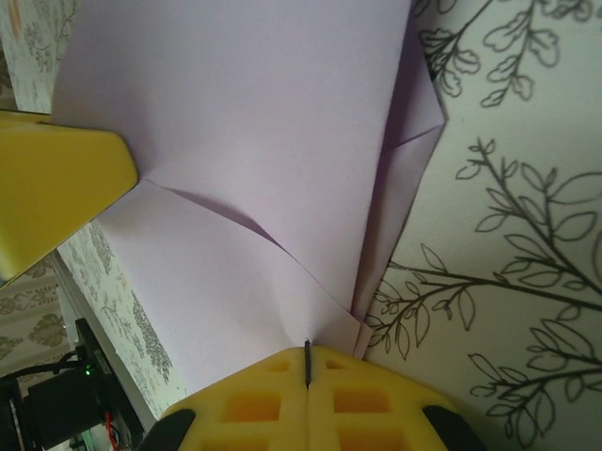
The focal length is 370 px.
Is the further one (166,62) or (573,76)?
(166,62)

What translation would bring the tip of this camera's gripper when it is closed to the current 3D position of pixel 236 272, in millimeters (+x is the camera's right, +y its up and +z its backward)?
(-19, 23, -5)

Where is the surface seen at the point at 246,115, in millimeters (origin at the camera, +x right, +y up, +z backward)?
(-13, 24, -81)

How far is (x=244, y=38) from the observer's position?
75mm

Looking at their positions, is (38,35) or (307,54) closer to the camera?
(307,54)

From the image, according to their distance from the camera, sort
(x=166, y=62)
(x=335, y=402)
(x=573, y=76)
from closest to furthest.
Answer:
(x=573, y=76), (x=335, y=402), (x=166, y=62)

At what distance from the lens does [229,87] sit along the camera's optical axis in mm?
81

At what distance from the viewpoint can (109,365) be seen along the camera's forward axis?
1.205ft

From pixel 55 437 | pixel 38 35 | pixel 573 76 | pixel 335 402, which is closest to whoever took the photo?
pixel 573 76

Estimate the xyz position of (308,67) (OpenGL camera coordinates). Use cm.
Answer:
(0.1, 2.9, -6.8)

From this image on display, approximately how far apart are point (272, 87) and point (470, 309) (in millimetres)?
56

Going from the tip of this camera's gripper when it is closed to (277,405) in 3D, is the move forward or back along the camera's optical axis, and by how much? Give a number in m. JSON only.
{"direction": "back", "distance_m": 0.024}

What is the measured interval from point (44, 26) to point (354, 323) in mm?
303

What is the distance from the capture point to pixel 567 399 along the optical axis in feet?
0.170

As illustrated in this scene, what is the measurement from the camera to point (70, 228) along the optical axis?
9.0 centimetres

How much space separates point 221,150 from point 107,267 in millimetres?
228

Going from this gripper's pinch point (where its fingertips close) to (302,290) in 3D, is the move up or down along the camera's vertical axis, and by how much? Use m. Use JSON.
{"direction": "up", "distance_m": 0.020}

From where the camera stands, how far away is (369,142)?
0.065 metres

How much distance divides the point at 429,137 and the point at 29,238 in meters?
0.088

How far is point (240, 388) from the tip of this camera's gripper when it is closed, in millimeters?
27

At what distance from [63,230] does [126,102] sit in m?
0.037

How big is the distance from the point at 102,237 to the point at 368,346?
0.801 ft

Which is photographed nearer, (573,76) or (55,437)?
(573,76)

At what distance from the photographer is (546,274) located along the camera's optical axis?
0.165 ft

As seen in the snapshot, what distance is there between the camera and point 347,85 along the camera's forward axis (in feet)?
0.212

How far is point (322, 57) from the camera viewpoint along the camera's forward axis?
0.066 m

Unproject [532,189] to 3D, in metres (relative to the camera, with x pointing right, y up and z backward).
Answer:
(0.031, 0.005, -0.049)
